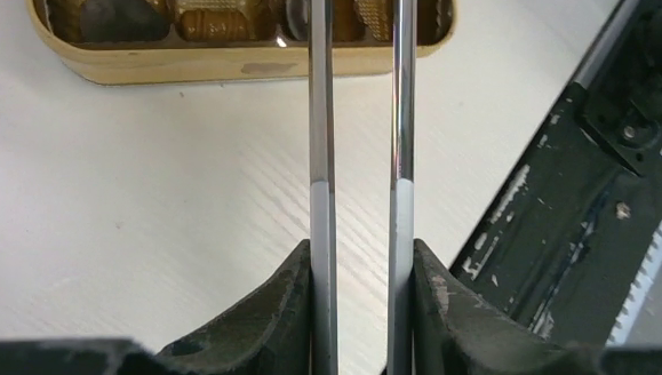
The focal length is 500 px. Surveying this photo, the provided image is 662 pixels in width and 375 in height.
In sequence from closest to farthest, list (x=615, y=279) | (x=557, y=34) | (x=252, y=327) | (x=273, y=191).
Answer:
(x=252, y=327) < (x=273, y=191) < (x=615, y=279) < (x=557, y=34)

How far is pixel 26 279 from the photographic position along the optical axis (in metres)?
0.225

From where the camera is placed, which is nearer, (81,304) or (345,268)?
(81,304)

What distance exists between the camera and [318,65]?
0.125 metres

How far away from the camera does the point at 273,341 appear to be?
77 mm

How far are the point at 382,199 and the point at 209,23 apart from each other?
12.7cm

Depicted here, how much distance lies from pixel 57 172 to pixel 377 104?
0.166 meters

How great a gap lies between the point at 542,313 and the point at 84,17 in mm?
289

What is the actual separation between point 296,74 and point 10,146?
13.7cm

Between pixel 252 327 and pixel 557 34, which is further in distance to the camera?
pixel 557 34

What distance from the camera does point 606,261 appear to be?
0.315 meters

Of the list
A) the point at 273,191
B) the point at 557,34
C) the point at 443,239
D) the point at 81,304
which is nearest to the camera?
the point at 81,304

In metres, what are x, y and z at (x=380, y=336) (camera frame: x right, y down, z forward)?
(0.027, 0.081, 0.267)

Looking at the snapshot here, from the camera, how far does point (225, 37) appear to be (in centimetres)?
24.1

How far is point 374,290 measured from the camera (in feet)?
0.885

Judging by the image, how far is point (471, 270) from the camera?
28.8cm

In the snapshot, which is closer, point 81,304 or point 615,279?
point 81,304

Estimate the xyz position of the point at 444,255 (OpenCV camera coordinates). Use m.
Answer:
(0.067, 0.040, 0.285)

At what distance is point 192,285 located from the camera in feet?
0.800

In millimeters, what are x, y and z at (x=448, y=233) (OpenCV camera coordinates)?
(70, 27, 288)

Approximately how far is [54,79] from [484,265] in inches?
9.72

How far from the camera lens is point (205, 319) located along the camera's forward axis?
9.58 inches

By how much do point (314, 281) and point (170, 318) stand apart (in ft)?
0.491
